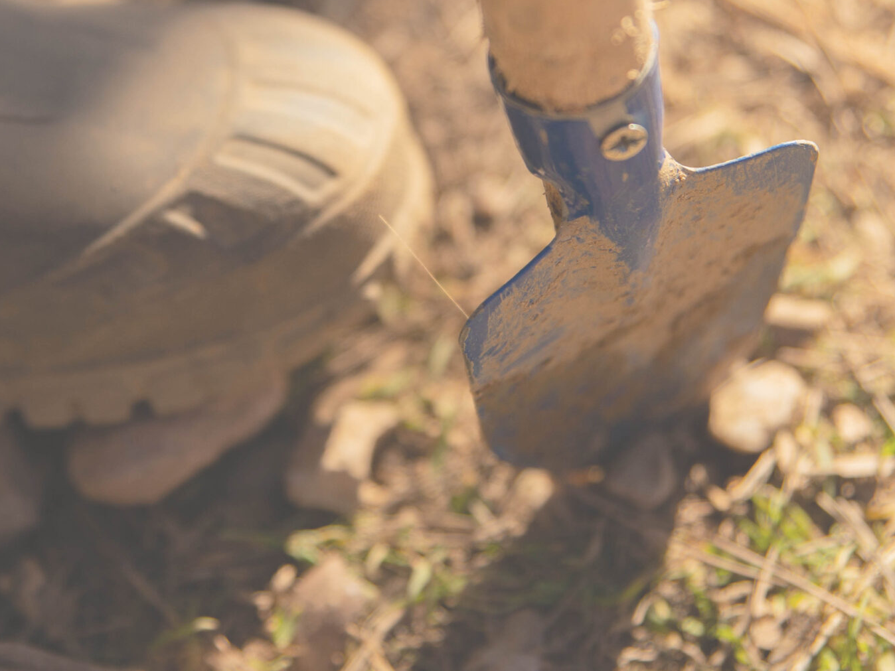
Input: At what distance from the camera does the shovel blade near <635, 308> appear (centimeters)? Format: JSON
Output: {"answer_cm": 26.0}
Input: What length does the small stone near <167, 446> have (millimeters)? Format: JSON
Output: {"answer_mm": 56}
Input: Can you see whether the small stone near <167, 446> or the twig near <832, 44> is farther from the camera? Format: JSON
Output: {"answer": "twig"}
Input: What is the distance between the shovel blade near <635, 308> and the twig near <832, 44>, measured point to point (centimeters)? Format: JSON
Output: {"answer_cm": 15.6}
